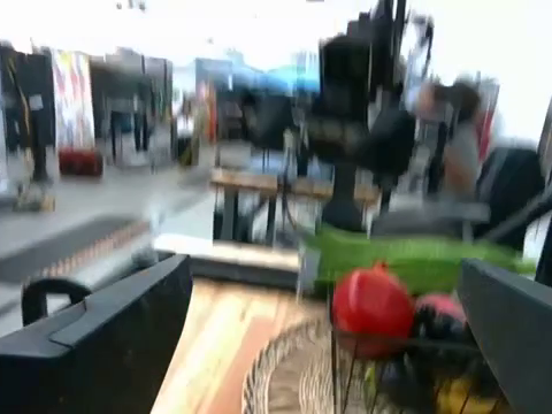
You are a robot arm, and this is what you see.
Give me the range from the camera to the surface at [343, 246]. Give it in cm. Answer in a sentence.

I'd estimate 48 cm.

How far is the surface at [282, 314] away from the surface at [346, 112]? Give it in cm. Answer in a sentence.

They're about 37 cm apart.

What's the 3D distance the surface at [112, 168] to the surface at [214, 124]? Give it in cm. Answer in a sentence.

I get 153 cm.

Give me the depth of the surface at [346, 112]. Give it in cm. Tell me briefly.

Depth: 32 cm.

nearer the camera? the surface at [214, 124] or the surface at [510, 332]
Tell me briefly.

Going with the surface at [510, 332].

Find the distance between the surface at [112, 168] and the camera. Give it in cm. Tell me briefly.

Somewhere near 529 cm.

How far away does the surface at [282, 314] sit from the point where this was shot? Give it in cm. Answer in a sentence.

Its depth is about 59 cm.

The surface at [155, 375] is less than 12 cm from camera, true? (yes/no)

Yes.

